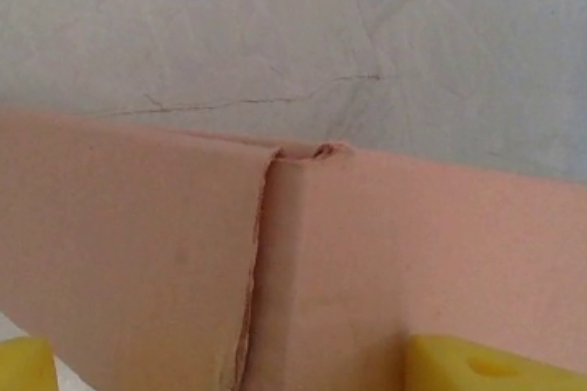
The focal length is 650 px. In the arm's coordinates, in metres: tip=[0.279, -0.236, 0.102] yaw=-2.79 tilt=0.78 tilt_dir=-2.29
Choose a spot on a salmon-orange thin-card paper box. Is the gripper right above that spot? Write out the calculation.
Salmon-orange thin-card paper box: pixel (236, 287)
Going straight down, the gripper lands at: (226, 370)
Gap right in the picture ≈ -0.008 m
Gap up in the picture ≈ 0.017 m
Picture right, in the arm's axes = (cos(yaw), sin(yaw)) = (cos(-2.79), sin(-2.79)) = (-0.939, -0.344)
Picture up, in the arm's axes = (-sin(yaw), cos(yaw)) = (0.344, -0.939)
Move = gap right · picture right + gap up · picture up = -0.008 · (-0.939, -0.344) + 0.017 · (0.344, -0.939) = (0.013, -0.013) m
Goal = tip + move = (0.279, -0.236) + (0.013, -0.013) = (0.292, -0.249) m
Distance to move = √(0.013² + (-0.013)²) = 0.018 m
Lined up (within 0.02 m)? 0.018 < 0.02, so yes
